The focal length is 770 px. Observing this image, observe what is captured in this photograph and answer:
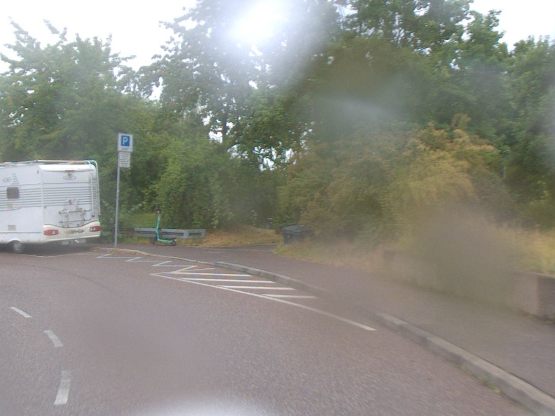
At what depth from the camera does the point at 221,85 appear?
103ft

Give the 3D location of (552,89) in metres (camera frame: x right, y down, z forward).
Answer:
(10.51, -4.31, 29.42)

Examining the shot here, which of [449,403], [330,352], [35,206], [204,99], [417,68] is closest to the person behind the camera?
[449,403]

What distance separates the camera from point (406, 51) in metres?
23.5

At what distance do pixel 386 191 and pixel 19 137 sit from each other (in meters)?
17.7

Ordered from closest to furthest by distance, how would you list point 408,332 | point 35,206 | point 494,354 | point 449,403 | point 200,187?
point 449,403, point 494,354, point 408,332, point 35,206, point 200,187

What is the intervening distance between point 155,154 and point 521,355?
25145mm

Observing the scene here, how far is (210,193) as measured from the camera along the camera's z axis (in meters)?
28.1

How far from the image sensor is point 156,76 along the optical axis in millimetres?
31633

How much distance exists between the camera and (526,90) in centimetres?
2796

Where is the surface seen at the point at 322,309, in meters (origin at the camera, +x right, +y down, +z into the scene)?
(0.69, 1.49, 11.94)

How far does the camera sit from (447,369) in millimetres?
7403

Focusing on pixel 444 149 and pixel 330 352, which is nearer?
pixel 330 352

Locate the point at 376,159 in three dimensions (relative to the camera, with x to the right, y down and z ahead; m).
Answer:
(2.29, -1.08, 17.93)

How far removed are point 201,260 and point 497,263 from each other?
35.7ft

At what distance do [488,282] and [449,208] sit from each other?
7319mm

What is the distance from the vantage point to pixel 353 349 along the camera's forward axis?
28.1 ft

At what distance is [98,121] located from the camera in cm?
3164

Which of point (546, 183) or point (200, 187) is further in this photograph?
point (546, 183)

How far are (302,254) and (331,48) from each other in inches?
226

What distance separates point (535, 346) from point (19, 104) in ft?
93.3

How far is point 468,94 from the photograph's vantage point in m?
22.6

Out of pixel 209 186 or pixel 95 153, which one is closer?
pixel 209 186
